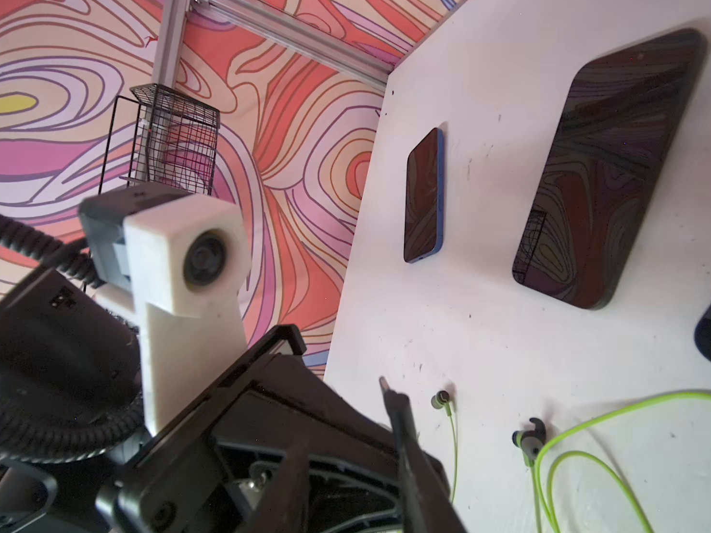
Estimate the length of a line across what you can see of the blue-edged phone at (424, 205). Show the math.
Physical size: about 15.1 cm
Edges: (422, 257), (427, 135)
Size in the image = sqrt((427 - 422)^2 + (257 - 135)^2) = 122 px
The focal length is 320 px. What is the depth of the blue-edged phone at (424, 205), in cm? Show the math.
Depth = focal length * physical size / size in the image = 320 * 15.1 / 122 = 39.6 cm
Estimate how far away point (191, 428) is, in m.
0.119
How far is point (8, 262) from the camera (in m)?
0.509
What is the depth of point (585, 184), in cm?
21.2
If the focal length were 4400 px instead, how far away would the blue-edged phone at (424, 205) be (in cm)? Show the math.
Depth = focal length * physical size / size in the image = 4400 * 15.1 / 122 = 544.6 cm
